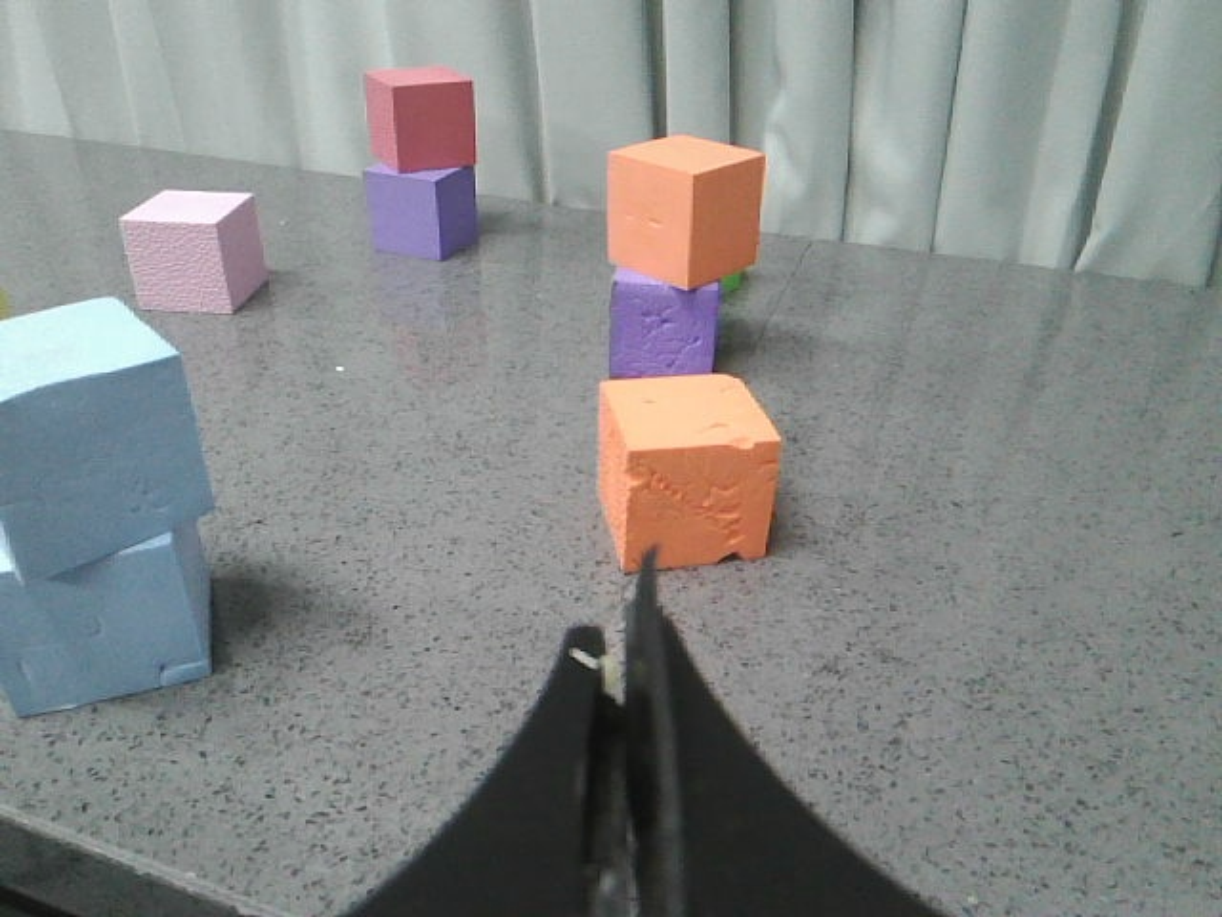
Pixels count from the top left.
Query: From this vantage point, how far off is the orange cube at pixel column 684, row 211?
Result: The depth is 477 mm.
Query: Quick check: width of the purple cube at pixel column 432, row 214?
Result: I'd estimate 79 mm.
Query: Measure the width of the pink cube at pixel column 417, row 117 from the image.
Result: About 78 mm.
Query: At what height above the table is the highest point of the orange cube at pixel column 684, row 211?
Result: Its top is 122 mm up.
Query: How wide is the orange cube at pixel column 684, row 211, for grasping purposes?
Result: Close to 82 mm.
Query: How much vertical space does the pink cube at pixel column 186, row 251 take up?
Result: Its top is 61 mm up.
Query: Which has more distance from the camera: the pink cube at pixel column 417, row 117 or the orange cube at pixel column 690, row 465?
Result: I think the pink cube.
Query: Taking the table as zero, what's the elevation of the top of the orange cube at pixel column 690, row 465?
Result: It reaches 61 mm.
